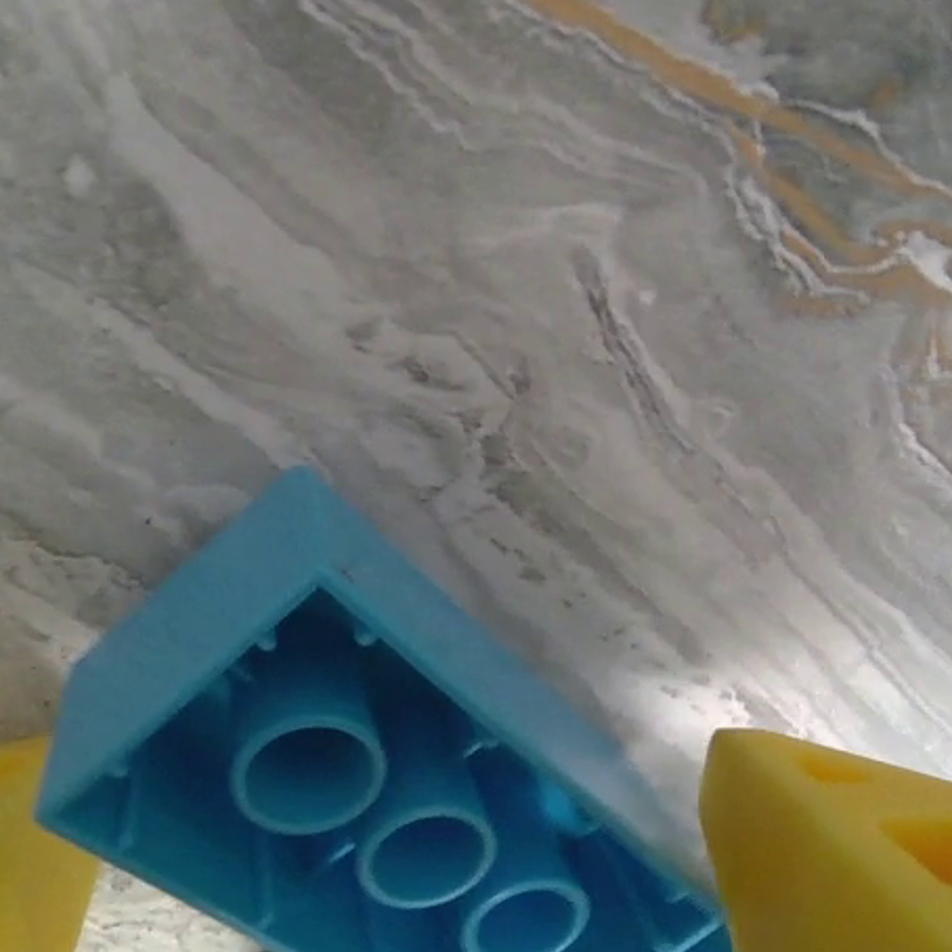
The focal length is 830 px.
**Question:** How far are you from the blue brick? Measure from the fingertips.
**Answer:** 1.9 centimeters.

